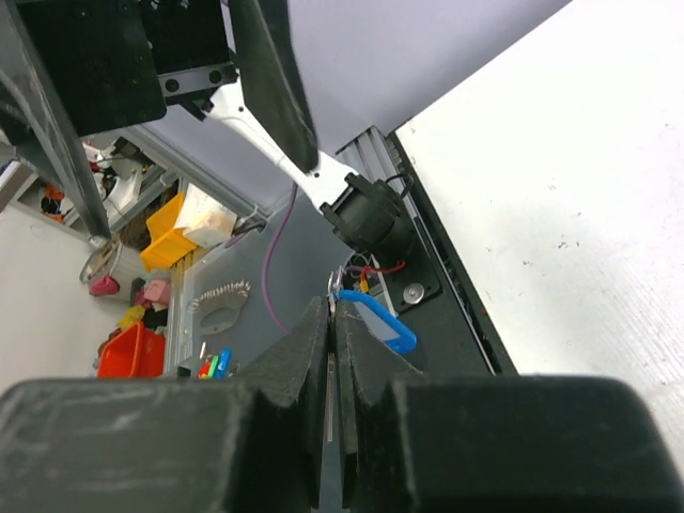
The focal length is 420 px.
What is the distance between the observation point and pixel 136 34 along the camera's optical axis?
0.547ft

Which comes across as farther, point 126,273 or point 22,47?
point 126,273

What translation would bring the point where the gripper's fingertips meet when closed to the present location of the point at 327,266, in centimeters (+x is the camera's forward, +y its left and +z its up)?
(53.8, 1.7, 0.0)

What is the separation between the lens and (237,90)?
0.501m

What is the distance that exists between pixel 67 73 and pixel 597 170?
1.708 feet

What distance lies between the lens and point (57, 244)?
2.566 metres

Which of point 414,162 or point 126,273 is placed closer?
point 414,162

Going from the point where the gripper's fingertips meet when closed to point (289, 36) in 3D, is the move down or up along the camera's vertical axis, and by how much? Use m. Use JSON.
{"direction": "up", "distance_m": 0.094}

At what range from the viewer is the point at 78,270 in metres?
2.575

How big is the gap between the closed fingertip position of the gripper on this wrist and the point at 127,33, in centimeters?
13.5

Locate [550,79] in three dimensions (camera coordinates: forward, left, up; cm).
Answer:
(59.2, -30.0, 24.9)

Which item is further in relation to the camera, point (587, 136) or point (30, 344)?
point (30, 344)

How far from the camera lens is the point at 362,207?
0.500 metres

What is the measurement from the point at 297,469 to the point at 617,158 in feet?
1.798

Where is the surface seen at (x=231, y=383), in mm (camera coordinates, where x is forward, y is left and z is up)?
(35, 9, -11)

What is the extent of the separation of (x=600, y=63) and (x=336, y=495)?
0.643m

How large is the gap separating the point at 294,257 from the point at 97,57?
59.4 cm

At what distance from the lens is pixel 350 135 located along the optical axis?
0.803 m

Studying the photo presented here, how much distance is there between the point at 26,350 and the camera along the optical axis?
6.842ft

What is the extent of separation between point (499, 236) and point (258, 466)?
1.726ft

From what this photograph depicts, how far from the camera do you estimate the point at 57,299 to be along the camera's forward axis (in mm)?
2362

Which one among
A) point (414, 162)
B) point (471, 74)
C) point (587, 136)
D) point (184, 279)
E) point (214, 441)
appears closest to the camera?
point (214, 441)

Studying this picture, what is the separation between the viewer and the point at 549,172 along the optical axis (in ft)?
1.713

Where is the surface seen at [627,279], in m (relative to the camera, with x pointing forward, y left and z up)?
(0.413, -0.286, -0.024)

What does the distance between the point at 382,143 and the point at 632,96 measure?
0.374m

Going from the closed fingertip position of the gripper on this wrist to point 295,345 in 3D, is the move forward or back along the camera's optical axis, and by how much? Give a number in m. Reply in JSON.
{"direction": "back", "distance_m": 0.050}

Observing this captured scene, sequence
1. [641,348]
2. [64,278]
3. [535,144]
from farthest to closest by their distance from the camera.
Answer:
[64,278] > [535,144] > [641,348]
